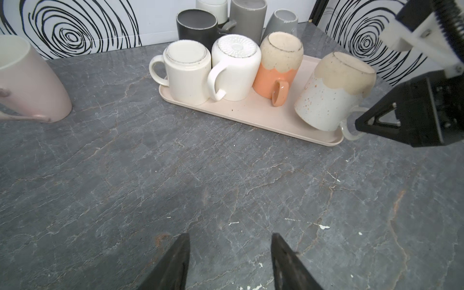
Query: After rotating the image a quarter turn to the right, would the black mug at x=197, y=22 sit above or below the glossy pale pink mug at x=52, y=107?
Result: below
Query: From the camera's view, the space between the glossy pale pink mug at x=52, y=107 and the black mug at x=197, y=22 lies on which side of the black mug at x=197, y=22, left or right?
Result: left
